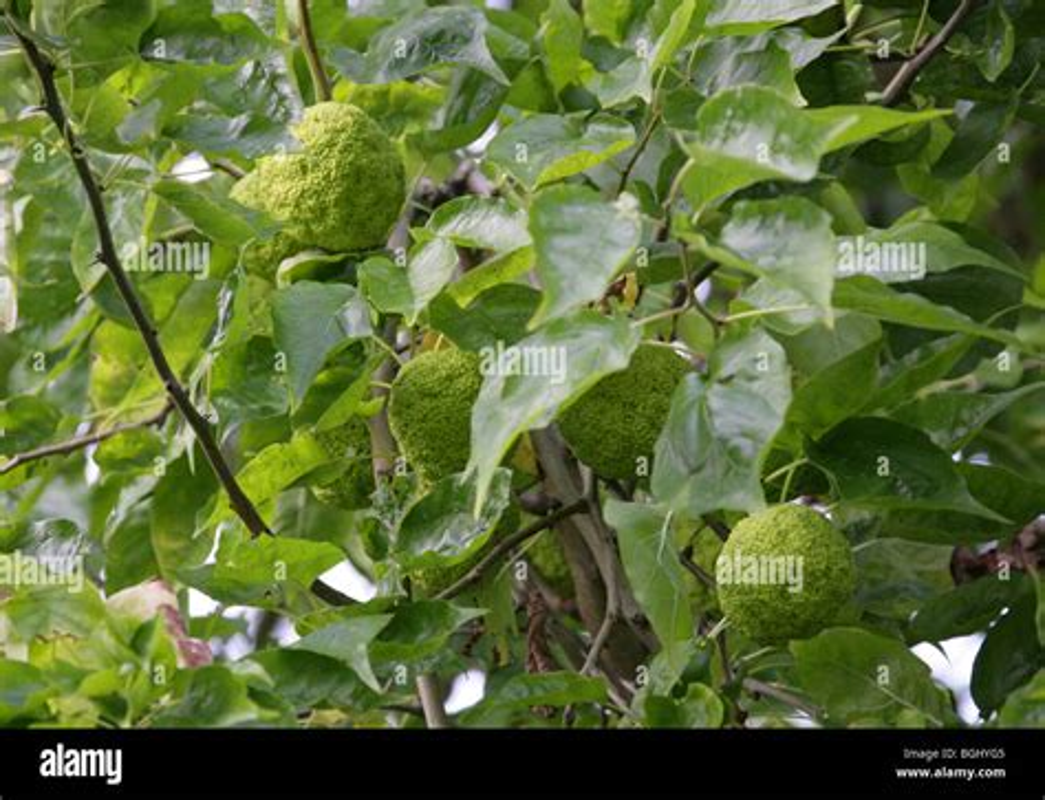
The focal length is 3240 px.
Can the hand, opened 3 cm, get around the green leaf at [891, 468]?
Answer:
No.
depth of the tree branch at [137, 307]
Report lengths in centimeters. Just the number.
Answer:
218.7
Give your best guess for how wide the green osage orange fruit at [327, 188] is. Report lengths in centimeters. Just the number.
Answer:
10.1
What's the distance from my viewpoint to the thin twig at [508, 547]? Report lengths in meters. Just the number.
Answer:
2.316
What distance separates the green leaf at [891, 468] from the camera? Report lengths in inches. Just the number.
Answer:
85.8
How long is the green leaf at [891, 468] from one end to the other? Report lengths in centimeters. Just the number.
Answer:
13.7
